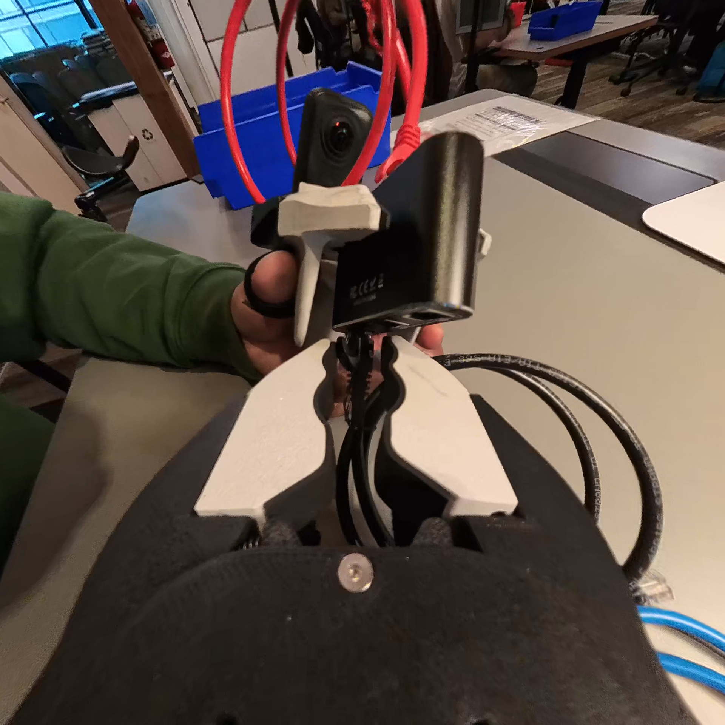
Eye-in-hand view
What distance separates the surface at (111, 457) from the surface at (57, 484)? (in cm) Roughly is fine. About 4 cm.
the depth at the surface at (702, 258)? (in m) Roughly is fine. About 0.26 m.
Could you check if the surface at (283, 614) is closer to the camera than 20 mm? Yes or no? No.
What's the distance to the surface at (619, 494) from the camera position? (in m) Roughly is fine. About 0.17 m.
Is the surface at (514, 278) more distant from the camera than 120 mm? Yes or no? Yes.
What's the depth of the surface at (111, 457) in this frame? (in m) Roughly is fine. About 0.23 m.
